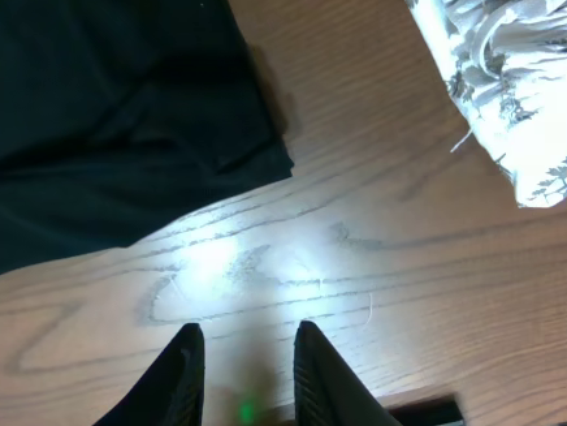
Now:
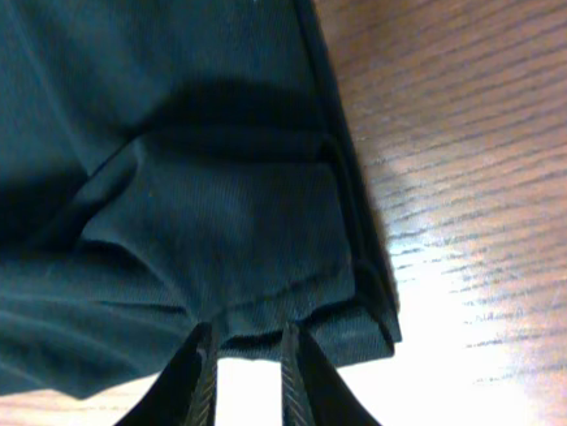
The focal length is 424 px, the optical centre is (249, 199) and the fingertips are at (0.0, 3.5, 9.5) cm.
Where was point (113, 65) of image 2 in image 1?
[127, 44]
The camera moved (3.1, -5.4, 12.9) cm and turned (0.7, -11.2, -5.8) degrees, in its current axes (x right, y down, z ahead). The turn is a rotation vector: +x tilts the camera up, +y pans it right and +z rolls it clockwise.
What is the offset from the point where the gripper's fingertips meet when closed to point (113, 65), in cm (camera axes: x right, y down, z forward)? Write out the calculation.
Same point in image 1: (127, 44)
Lens distortion: small
Without the rotation = (127, 44) rotated by (-0.7, 11.2, 5.8) degrees = (228, 48)
Parallax in x = 228 - 113 = 115 px
Pixels from centre = 228 - 249 = -21 px
Depth = (focal length * move right - pixels from centre * move ahead) / parallax = (424 * 3.1 - (-21) * 12.9) / 115 = (1314.4 - (-270.9)) / 115 = 1585.3 / 115 = 13.8 cm
Right of the camera = (x - centre x) * depth / focal length = (113 - 249) * 13.8 / 424 = -4.4 cm
Down from the camera = (y - centre y) * depth / focal length = (65 - 199) * 13.8 / 424 = -4.4 cm
From the fingertips = (right, down, depth) - fingertips = (-4.4, -4.4, 13.8) - (0.0, 3.5, 9.5) = (-4.4, -7.9, 4.3) cm
Would the fingertips close on that exact spot? no
